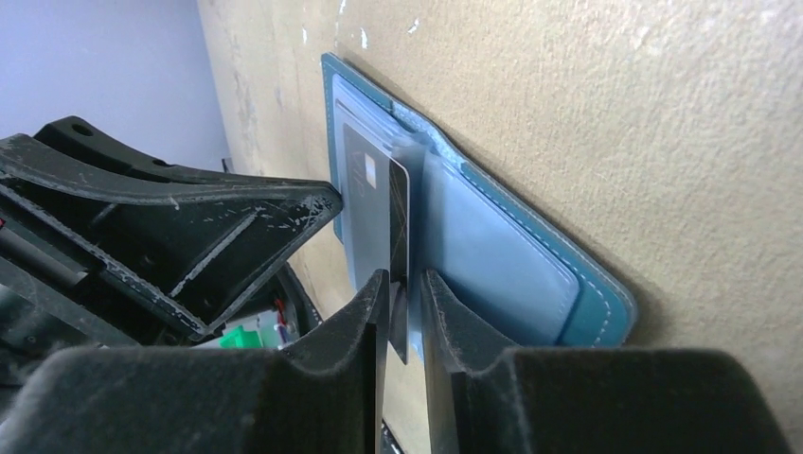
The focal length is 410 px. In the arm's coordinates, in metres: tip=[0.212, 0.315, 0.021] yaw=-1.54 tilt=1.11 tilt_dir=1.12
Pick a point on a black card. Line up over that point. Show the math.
Black card: pixel (399, 222)
Going straight down, the gripper lands at: (404, 275)
Gap right in the picture: about 0.001 m
Gap up in the picture: about 0.023 m
Picture right, in the arm's axes = (cos(yaw), sin(yaw)) = (cos(-1.54), sin(-1.54)) = (0.031, -1.000)
Picture up, in the arm's axes = (-sin(yaw), cos(yaw)) = (1.000, 0.031)
Move = gap right * picture right + gap up * picture up = 0.001 * (0.031, -1.000) + 0.023 * (1.000, 0.031) = (0.023, 0.000) m
Goal = tip + move = (0.212, 0.315) + (0.023, 0.000) = (0.235, 0.315) m
Distance to move = sqrt(0.023^2 + 0.000^2) = 0.023 m
Lined up to begin with (within 0.02 m)? 0.023 >= 0.02, so no
